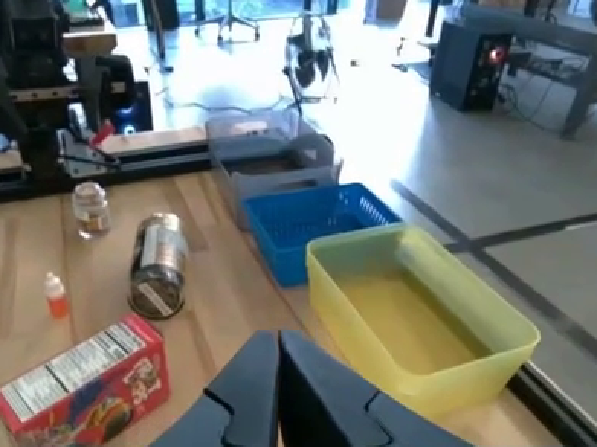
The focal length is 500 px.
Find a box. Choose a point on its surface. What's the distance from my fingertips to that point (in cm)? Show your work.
Where the fingertips would meet: pixel (287, 358), depth ~ 10.9 cm
Box: pixel (74, 403), depth ~ 33.8 cm
Ahead = object depth - fingertip depth = 33.8 - 10.9 = 22.9 cm
Right of the fingertips ~ -12.3 cm
Down from the fingertips ~ 7.0 cm
Straight-line distance = sqrt(ahead**2 + right**2 + down**2) = sqrt(22.9**2 + (-12.3)**2 + 7.0**2) = 26.9 cm
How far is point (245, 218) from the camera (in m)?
0.608
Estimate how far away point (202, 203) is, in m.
0.683
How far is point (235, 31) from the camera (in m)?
4.202
